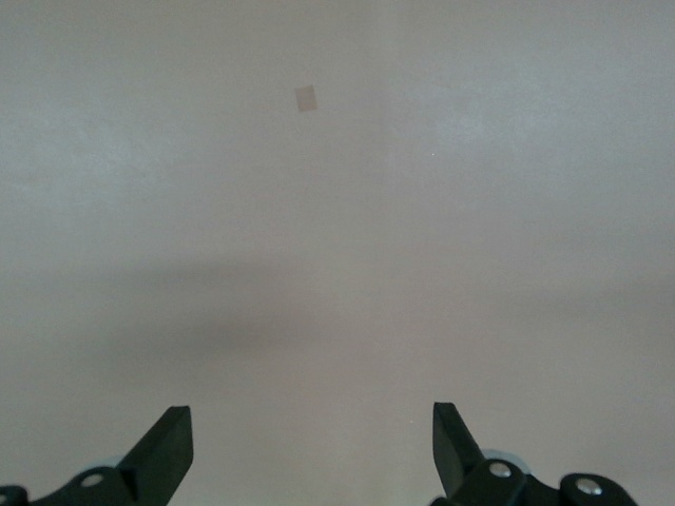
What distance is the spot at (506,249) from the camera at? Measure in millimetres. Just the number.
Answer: 549
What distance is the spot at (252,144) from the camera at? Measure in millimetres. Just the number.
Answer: 529
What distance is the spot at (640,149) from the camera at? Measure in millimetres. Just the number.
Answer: 522
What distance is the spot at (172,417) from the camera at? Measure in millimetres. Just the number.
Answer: 137
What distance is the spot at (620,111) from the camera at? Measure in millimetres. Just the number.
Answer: 513
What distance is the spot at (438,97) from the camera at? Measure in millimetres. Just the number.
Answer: 513
